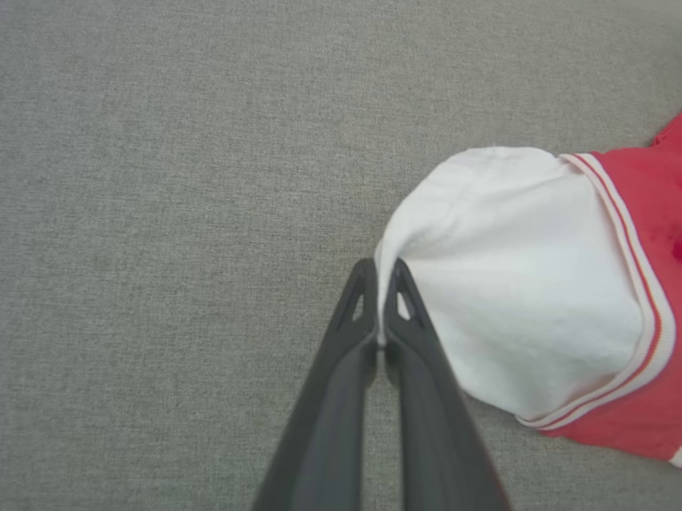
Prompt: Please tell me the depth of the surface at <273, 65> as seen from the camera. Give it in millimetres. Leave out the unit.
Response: 223

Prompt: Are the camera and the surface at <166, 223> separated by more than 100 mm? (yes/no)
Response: Yes.

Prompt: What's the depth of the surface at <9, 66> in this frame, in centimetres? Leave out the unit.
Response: 21.0

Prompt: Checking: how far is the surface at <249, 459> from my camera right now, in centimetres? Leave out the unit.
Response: 16.2

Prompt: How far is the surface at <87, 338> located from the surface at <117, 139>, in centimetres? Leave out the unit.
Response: 9.8

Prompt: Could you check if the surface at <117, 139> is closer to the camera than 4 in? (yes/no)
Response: No.

